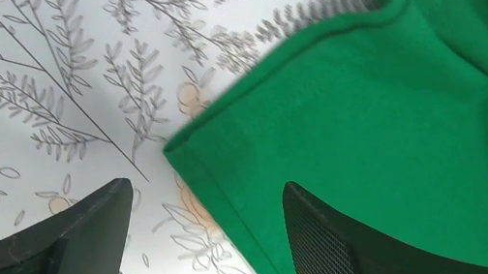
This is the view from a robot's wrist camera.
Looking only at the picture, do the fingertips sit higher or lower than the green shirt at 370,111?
lower
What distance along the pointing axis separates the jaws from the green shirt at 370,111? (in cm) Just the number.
4.2
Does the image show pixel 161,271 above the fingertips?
no
